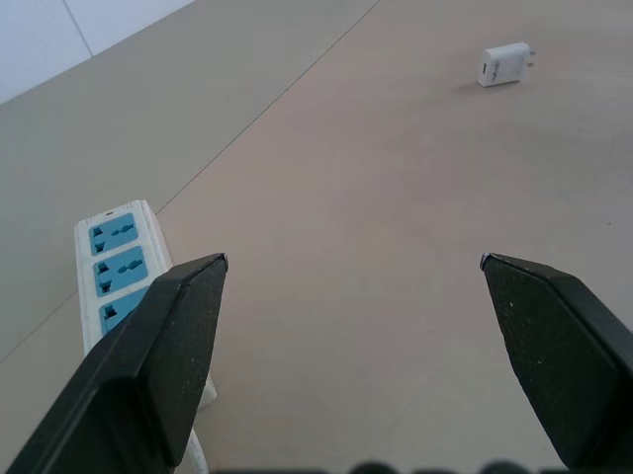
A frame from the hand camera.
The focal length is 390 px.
Pixel (x=199, y=362) is it farther from camera than pixel (x=144, y=231)?
[A] No
[B] Yes
-> A
Which one is more distant from the lens: pixel (x=91, y=332) or pixel (x=177, y=338)?
[A] pixel (x=91, y=332)
[B] pixel (x=177, y=338)
-> A
What depth would a depth sensor at the camera report for pixel (x=85, y=27)?
[A] 1.020 meters
[B] 0.638 meters
-> B
